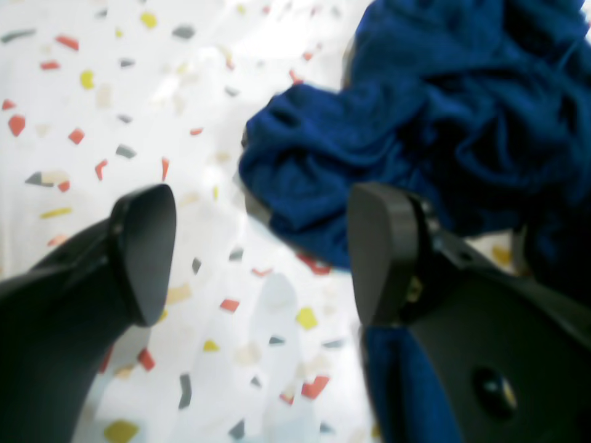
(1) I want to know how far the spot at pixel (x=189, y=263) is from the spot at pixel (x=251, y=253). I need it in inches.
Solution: 1.3
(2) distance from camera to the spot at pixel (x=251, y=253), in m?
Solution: 0.176
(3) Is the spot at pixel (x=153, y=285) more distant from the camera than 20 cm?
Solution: nope
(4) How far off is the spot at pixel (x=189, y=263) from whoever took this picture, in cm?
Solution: 16.7
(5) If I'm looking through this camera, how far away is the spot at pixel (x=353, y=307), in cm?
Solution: 18.2
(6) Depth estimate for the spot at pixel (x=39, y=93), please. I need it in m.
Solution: 0.170
